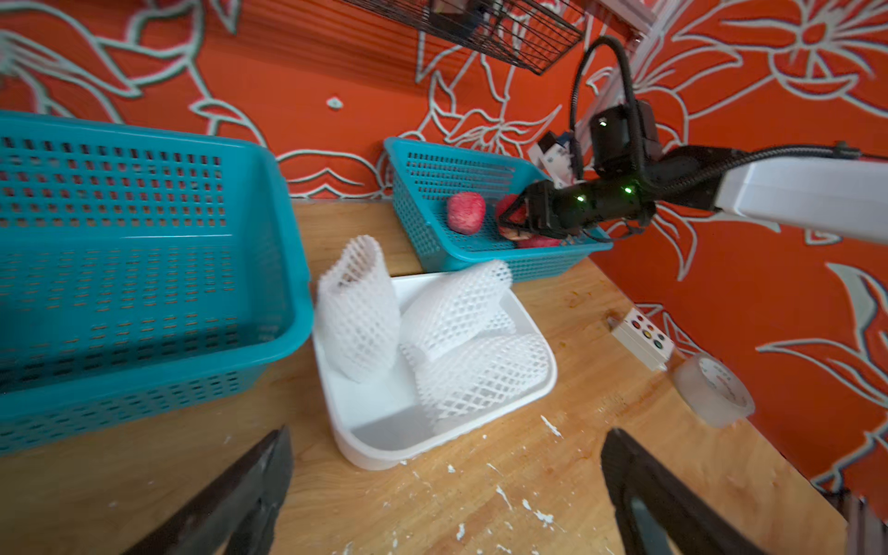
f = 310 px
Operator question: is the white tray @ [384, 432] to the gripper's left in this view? yes
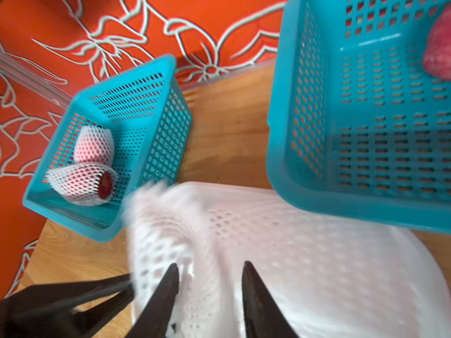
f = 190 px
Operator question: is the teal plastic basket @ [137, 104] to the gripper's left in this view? yes
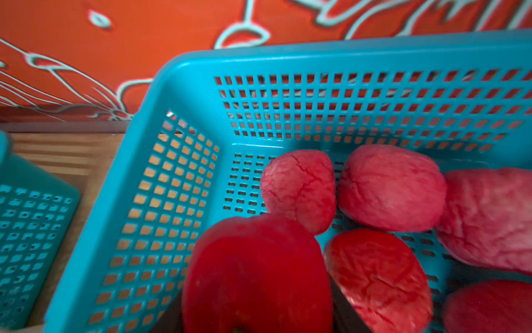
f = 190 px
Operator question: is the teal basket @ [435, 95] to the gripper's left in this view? no
